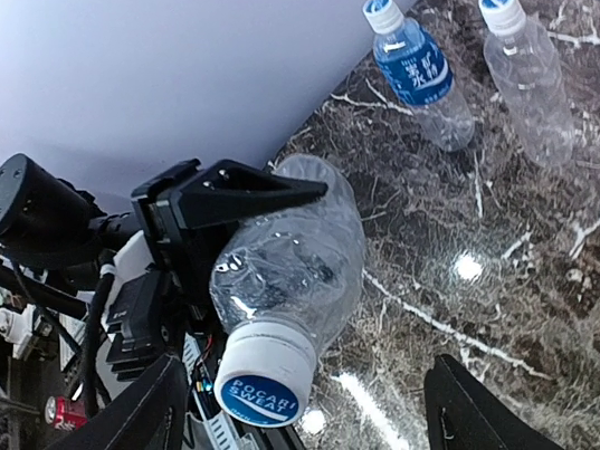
[request] Gripper needs to face the white cap at column 264, row 380. What's the shift across and up/down?
[reply] 0.013 meters to the left, then 0.008 meters down
[request] In this picture, the blue-labelled bottle at column 412, row 64 is left of the gripper or right?
[reply] Right
[request] The glossy blue label at column 254, row 399 right of the gripper?
[reply] No
[request] Say whether I should move up or down, in my camera's view, to point at the glossy blue label at column 254, row 399.
[reply] Down
[request] In this camera frame, is the blue-labelled bottle at column 412, row 64 above or below where the gripper is pointing, i.e. should it move up or down?
[reply] Up
